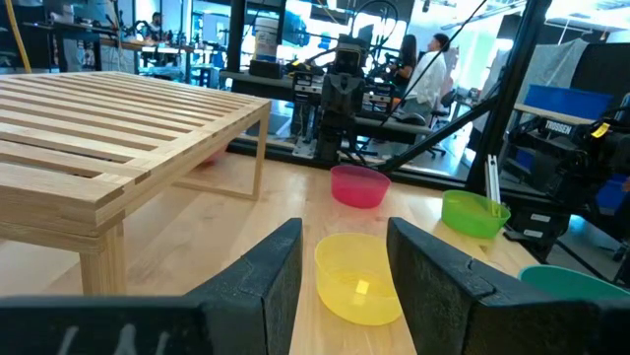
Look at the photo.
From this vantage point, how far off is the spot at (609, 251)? 2.97 metres.
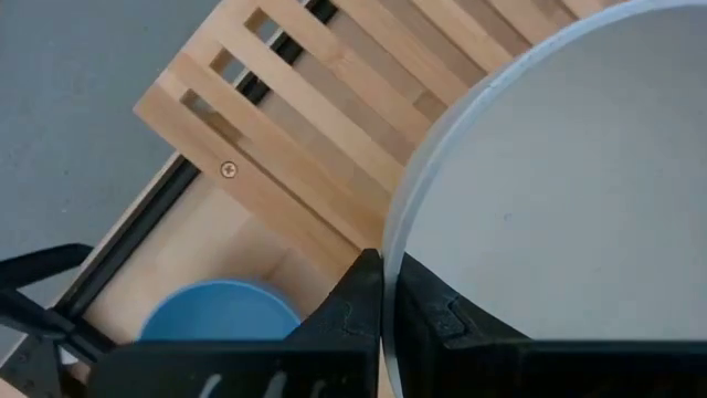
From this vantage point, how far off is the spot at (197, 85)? 0.18 metres.
